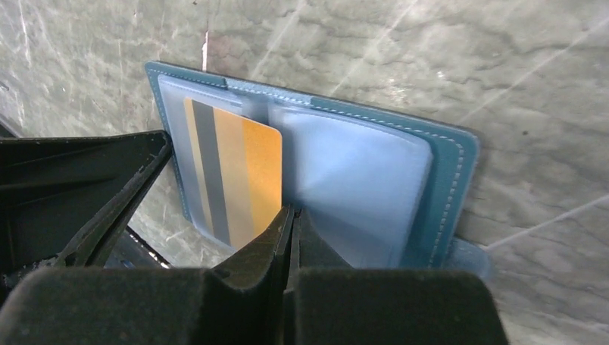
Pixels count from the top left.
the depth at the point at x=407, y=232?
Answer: Maybe 12.0 centimetres.
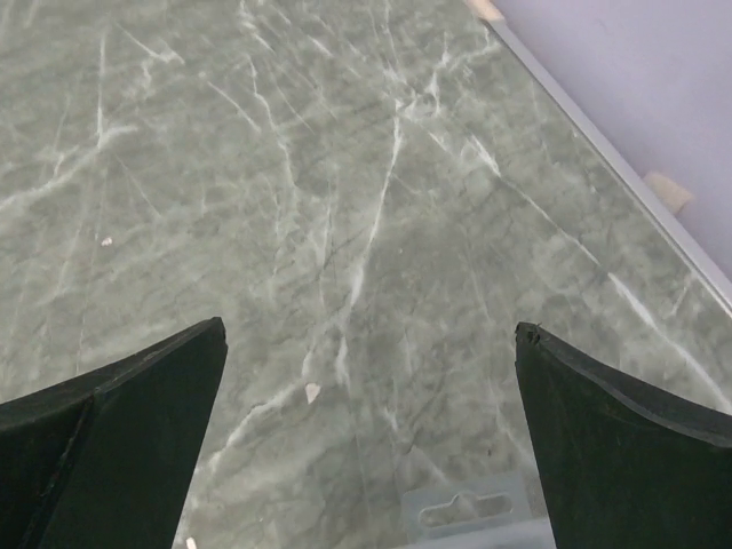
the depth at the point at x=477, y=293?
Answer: Maybe 24.0 centimetres.
